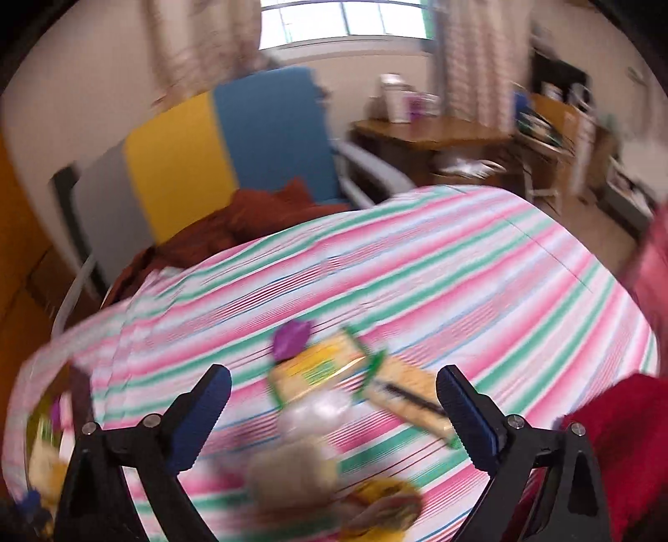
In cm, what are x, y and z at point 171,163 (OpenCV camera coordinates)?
(-57.7, -46.1, 69.9)

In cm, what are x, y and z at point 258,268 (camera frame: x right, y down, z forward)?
(-11.7, -3.7, 39.3)

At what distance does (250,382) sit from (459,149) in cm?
100.7

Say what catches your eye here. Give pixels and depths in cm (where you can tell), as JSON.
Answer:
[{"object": "yellow-green packet", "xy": [322, 369], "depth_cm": 24.3}, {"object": "wooden desk", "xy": [430, 134], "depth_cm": 74.6}, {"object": "clear bag", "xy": [317, 411]}, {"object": "purple sachet", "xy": [292, 336], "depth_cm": 25.1}, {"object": "flat yellow packet", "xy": [409, 400], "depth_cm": 20.6}]

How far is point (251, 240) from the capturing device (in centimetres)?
46.3

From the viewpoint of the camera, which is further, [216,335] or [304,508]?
[216,335]

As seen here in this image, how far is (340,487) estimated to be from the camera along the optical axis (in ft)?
0.575

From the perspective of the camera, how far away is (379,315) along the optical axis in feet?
0.979

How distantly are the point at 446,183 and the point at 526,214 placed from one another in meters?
0.499

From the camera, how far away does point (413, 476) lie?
6.74 inches

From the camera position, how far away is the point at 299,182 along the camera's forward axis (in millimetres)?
709

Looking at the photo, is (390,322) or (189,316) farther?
(189,316)

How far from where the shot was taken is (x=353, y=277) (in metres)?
0.348

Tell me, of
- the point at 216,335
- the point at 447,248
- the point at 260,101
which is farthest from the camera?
the point at 260,101

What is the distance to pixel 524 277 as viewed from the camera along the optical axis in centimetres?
29.3

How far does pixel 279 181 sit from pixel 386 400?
2.746 feet

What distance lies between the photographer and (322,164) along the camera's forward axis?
0.858 metres

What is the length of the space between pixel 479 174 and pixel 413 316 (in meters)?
0.807
